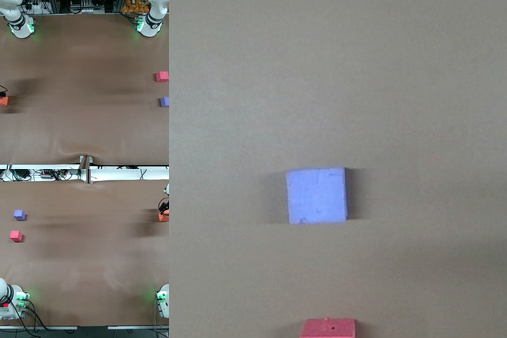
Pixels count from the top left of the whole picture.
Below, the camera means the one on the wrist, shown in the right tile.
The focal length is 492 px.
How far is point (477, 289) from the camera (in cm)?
59.4
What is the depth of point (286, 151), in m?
0.59
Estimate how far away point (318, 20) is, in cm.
57.4
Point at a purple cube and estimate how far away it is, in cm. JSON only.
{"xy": [317, 197], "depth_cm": 53.0}
